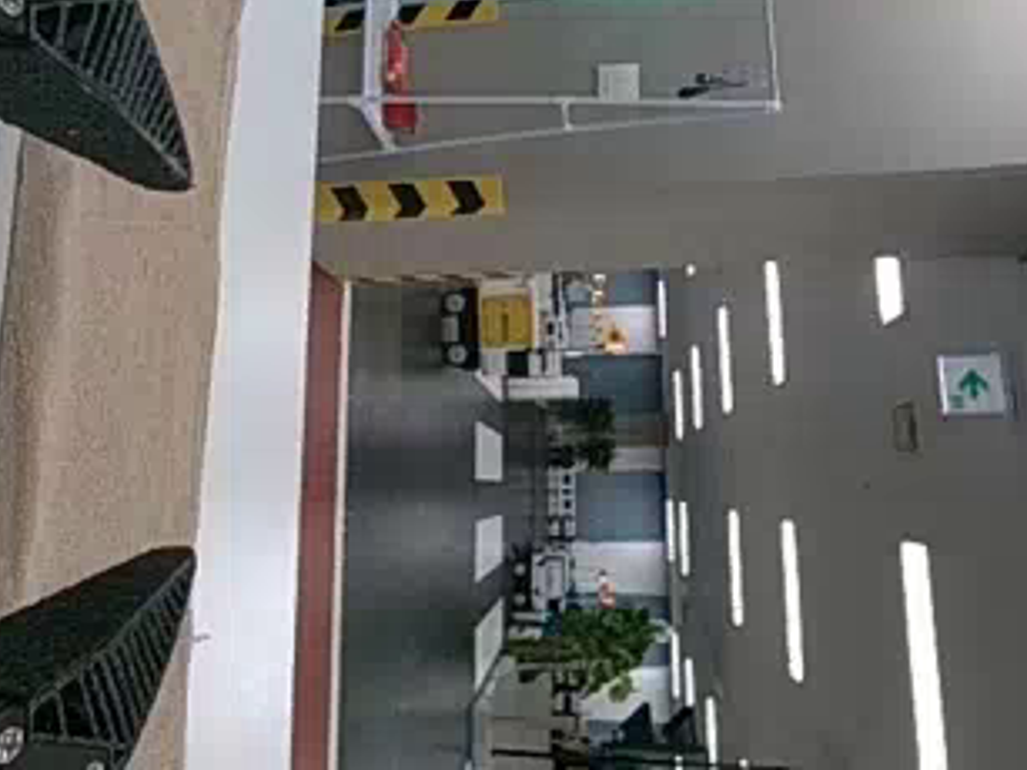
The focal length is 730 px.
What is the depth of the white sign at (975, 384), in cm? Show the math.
True size ≈ 23.2 cm
Edges: (942, 386), (1006, 383)
Size in pixels = √((1006 − 942)² + (386 − 383)²) = 64 px
Depth = focal length × true size / size in pixels = 730 × 23.2 / 64 = 264.6 cm
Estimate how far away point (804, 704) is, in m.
5.717
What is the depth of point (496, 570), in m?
7.656
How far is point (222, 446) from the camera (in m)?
0.493
